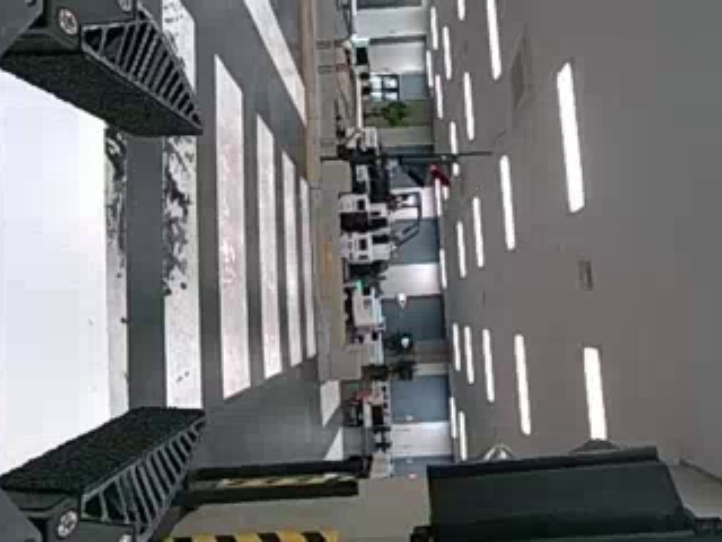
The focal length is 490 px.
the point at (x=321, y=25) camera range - 734 centimetres
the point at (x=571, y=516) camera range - 137 centimetres
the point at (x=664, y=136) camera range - 274 centimetres
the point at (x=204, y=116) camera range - 303 centimetres
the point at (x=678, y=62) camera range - 257 centimetres
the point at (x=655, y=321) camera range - 295 centimetres
